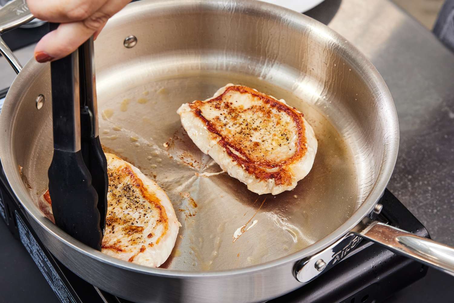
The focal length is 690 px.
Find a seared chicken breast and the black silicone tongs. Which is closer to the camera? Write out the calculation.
Seared chicken breast: pixel (253, 137), depth ≈ 63.8 cm
Black silicone tongs: pixel (77, 150), depth ≈ 45.2 cm
Compare the depths: 45.2 < 63.8
Closer: black silicone tongs
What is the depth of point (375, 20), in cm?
81.9
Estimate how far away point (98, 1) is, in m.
0.405
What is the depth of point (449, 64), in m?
0.774
